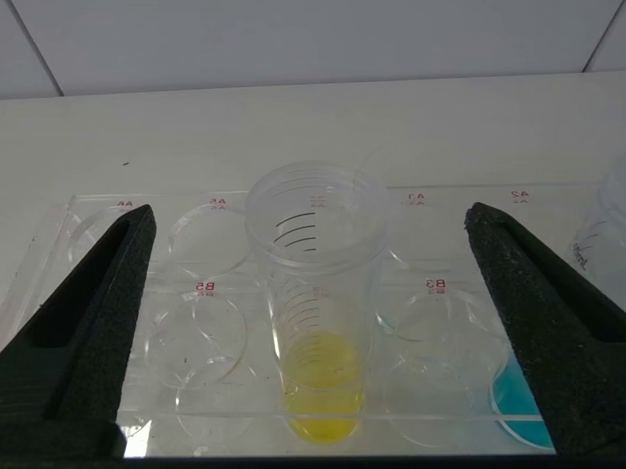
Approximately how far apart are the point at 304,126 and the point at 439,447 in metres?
0.21

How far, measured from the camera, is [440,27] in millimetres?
298

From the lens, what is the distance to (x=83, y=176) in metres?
0.27

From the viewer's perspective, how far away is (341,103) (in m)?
0.31

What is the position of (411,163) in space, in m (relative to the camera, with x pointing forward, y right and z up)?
(0.274, 0.062, 0.045)

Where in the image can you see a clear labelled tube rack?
(62, 228)

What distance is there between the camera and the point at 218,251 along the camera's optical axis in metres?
0.23

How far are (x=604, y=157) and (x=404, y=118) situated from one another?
0.12 m

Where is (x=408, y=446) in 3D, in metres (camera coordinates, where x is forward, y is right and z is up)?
(0.176, 0.039, -0.087)

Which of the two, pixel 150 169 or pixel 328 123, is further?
pixel 328 123

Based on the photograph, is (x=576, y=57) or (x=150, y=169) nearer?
(x=150, y=169)

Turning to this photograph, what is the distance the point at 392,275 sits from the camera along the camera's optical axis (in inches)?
8.81

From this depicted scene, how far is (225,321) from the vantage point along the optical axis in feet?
0.68

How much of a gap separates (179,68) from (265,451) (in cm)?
27.0

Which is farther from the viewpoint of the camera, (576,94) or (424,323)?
(576,94)

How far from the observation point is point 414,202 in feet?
0.84

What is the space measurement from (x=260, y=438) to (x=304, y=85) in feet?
0.82

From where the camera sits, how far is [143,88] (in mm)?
324
